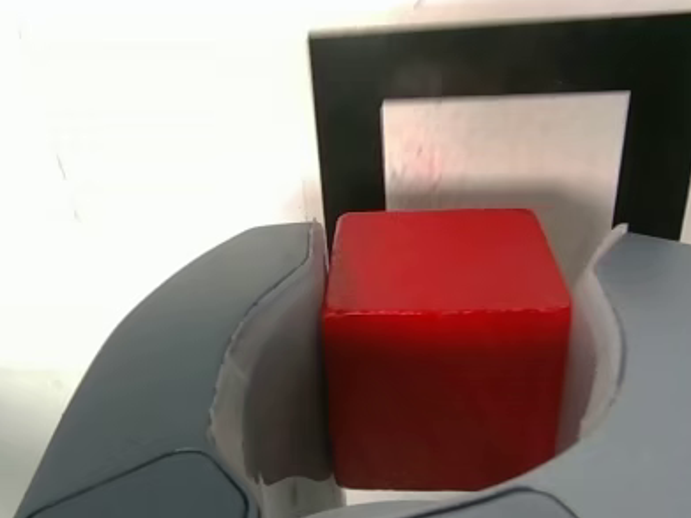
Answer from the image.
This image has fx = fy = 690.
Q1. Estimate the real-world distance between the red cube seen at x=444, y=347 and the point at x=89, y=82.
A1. 13 centimetres

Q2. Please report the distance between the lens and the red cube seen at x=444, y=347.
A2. 11 centimetres

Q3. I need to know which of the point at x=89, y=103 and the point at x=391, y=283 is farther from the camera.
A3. the point at x=89, y=103

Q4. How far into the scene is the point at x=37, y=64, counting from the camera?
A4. 19 centimetres

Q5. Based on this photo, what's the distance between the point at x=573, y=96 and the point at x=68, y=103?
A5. 14 centimetres

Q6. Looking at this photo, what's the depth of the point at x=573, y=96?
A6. 18 centimetres

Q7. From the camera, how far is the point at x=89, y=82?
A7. 19 centimetres

